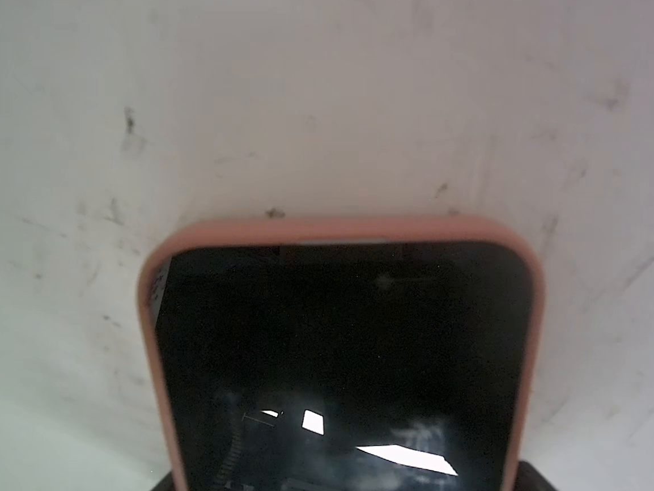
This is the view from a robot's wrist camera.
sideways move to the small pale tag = 3.4 centimeters left
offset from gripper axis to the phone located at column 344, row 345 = 0.2 centimeters left, 4.4 centimeters up
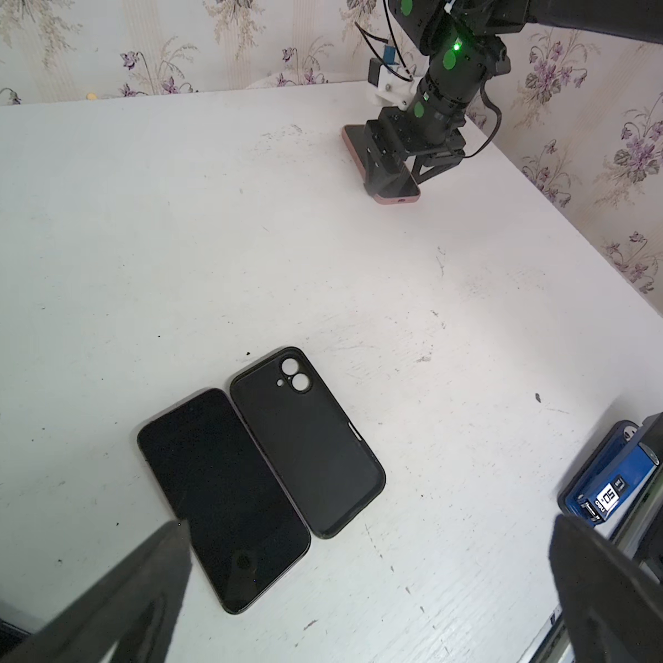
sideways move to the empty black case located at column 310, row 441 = 5.7 centimeters left
